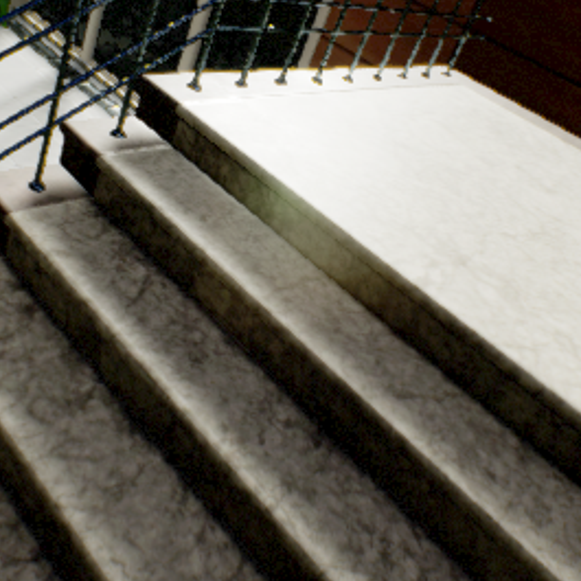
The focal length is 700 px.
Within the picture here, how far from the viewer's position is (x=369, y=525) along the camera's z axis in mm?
1759

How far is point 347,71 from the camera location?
3.41 m

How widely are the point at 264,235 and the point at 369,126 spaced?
911 mm

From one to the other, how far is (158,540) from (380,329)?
0.79 meters

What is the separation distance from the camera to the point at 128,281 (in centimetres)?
211

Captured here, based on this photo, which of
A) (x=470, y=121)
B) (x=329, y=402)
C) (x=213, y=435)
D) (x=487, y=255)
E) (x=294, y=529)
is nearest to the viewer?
(x=294, y=529)

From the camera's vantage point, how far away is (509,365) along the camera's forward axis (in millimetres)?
1847

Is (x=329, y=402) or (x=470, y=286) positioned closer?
(x=329, y=402)

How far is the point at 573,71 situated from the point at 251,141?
235cm

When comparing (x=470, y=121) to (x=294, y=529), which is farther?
(x=470, y=121)

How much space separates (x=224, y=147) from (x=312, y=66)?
2855 millimetres

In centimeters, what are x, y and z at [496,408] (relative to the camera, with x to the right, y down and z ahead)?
(54, 29, 194)

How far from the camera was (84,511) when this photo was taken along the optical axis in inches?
67.8

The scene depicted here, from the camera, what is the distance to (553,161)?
11.0 feet

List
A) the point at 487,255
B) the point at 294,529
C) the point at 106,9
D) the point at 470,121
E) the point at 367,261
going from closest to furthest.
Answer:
the point at 294,529 < the point at 367,261 < the point at 487,255 < the point at 470,121 < the point at 106,9

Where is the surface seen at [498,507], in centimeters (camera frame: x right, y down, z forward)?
(46, 46, 169)

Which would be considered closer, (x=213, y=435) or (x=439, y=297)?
(x=213, y=435)

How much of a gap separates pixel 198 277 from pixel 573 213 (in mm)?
1620

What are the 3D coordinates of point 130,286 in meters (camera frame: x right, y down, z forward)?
(-0.47, -0.03, 2.10)

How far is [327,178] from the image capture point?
2319mm

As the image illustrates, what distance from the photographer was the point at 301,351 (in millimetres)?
1895

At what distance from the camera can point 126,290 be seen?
208 centimetres

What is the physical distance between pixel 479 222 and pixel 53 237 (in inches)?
56.0
